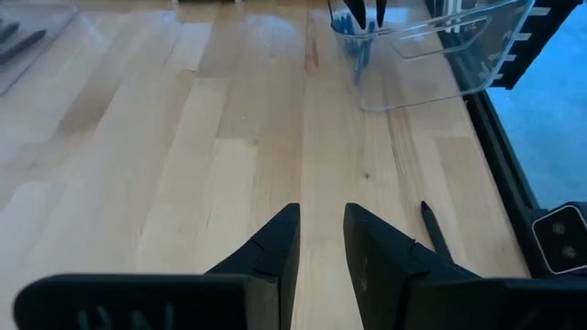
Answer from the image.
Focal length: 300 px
The Euclidean distance from the spot at pixel 278,229 to the black pen @ 434,228 measures 22 cm.
Measured in 3D, the distance from the spot at pixel 356,147 to the spot at pixel 441,61 is 19 cm.
In camera coordinates, the black pen @ 434,228 has a depth of 26 cm.
The spot at pixel 95,21 lies at roughly 46 cm from the camera.
Looking through the camera, the spot at pixel 278,229 is about 8 cm away.
